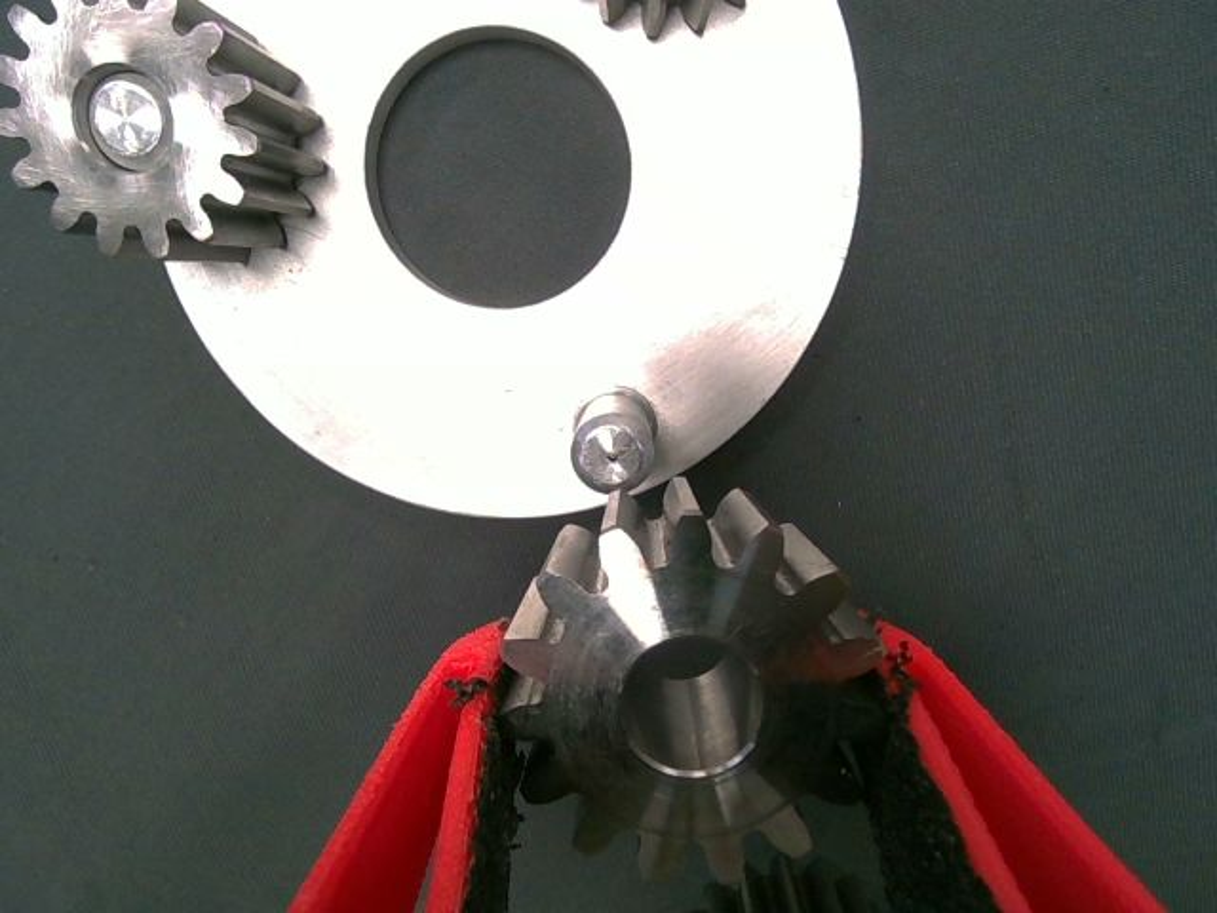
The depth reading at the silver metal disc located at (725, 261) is 14.2 cm.
